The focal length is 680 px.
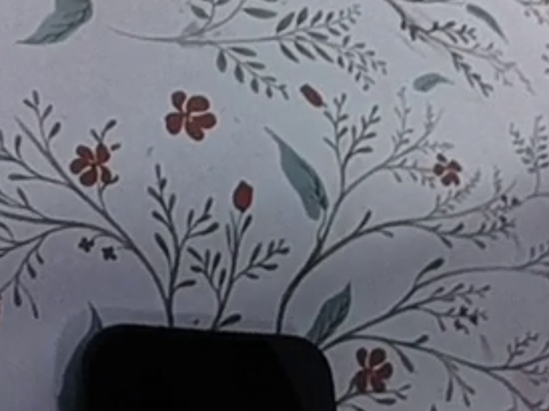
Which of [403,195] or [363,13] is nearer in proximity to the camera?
[403,195]

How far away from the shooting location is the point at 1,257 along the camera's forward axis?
0.16 metres

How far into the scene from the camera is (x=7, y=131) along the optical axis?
0.17m

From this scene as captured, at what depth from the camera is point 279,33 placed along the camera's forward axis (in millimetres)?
235

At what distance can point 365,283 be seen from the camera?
0.22 meters

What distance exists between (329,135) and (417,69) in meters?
0.06

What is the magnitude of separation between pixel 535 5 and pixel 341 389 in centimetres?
24.3

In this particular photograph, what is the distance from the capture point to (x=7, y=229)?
167 mm

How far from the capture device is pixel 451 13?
29.1 centimetres

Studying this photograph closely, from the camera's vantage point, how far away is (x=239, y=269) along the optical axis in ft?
0.65

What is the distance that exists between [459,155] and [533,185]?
0.04m

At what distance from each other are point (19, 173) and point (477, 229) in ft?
0.55

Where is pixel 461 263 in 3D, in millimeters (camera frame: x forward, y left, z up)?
(241, -68, -21)

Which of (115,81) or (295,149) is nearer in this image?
(115,81)

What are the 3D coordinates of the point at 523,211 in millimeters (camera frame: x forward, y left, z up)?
(270, -103, -2)

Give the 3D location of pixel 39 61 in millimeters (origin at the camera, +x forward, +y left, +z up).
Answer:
(187, 68, 41)

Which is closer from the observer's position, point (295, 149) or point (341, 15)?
point (295, 149)

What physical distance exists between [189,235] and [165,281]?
16 millimetres

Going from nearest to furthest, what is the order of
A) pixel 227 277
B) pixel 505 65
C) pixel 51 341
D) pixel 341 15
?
pixel 51 341 → pixel 227 277 → pixel 341 15 → pixel 505 65

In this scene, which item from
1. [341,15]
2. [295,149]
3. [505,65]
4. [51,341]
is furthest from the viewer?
[505,65]

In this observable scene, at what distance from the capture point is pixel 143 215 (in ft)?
0.61

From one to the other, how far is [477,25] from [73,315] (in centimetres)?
22.5

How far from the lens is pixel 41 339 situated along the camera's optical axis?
162 millimetres
